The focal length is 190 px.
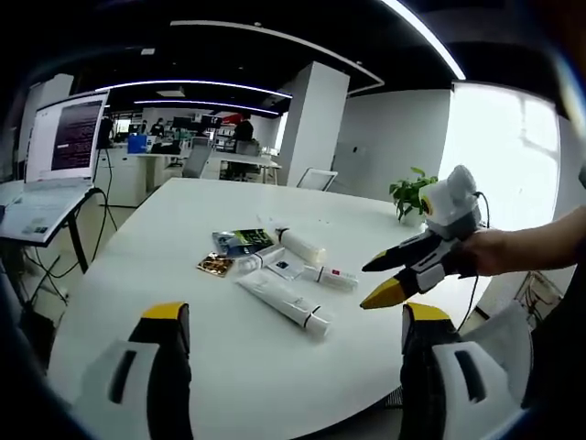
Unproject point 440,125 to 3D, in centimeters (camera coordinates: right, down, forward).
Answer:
(202.4, -132.0, 189.8)

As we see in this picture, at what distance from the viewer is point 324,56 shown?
2.30 metres

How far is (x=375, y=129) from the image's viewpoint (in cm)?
303.2

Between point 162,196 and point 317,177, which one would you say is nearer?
point 162,196

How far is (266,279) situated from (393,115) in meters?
3.43

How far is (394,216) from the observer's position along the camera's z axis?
1.13 metres

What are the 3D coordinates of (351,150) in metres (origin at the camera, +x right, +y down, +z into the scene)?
(1.092, -1.371, 3.591)

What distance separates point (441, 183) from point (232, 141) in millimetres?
4097

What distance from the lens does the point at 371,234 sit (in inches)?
28.81

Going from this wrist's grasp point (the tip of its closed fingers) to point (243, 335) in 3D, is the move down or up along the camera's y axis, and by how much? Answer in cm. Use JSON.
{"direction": "down", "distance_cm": 11.6}

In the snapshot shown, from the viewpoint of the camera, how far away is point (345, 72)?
8.630 ft

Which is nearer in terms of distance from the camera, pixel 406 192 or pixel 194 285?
pixel 194 285

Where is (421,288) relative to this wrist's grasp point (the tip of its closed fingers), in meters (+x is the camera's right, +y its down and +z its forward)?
(0.134, 0.022, 0.038)

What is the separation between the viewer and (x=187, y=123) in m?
4.53

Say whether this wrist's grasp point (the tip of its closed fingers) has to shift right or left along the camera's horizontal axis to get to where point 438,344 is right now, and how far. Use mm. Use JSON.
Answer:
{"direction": "right", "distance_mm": 65}

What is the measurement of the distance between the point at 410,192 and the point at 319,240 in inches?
27.87

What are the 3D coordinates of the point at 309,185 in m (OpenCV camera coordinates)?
(0.096, -0.259, 1.470)

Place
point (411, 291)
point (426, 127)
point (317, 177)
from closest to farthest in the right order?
point (411, 291)
point (317, 177)
point (426, 127)

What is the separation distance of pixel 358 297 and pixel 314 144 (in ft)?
9.52

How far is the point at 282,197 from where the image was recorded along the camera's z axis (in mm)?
972

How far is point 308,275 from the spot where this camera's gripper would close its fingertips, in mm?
287

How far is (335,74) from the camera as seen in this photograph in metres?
2.50

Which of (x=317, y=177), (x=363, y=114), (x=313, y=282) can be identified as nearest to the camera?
(x=313, y=282)

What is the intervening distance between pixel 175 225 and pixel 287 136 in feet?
9.75

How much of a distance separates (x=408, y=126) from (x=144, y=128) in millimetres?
7057

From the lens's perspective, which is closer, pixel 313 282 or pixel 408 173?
pixel 313 282

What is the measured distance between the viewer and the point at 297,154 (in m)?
2.89
